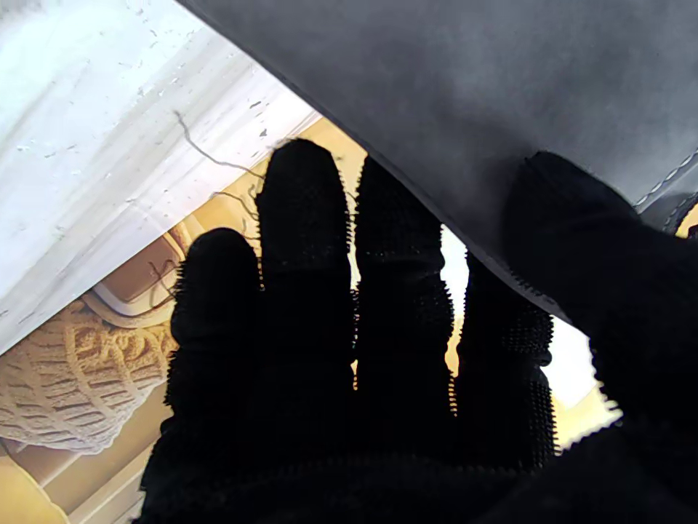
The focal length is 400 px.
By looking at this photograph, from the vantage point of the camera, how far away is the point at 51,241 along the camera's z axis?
11.89 inches

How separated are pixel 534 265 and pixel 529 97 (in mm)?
50

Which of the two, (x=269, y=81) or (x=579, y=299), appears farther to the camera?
(x=269, y=81)

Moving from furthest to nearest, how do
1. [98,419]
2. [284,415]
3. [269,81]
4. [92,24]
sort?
1. [98,419]
2. [269,81]
3. [92,24]
4. [284,415]

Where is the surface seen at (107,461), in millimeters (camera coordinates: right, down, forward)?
(-269, 224, 475)

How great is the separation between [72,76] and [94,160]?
80mm

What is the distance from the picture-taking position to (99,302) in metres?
0.499

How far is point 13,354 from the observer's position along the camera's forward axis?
0.487m

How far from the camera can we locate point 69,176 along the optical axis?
23.6cm

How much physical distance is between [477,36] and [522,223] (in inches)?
1.95

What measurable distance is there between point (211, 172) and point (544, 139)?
0.379 m

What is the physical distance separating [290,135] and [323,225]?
0.448 metres

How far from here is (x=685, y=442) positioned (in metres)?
0.045

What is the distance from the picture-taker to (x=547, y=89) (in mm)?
98

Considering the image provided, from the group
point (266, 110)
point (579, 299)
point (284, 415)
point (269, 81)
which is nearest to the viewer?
point (579, 299)

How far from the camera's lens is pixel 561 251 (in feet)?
0.229

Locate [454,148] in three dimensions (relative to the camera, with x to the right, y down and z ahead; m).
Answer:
(0.026, -0.028, 0.096)

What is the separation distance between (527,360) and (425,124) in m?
0.066

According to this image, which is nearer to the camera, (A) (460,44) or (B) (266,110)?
(A) (460,44)

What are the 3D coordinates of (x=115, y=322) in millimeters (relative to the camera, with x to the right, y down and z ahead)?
(-272, 71, 498)

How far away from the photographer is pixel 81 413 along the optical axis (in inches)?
18.87

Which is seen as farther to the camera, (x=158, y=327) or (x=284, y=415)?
(x=158, y=327)

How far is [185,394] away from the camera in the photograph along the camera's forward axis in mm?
98
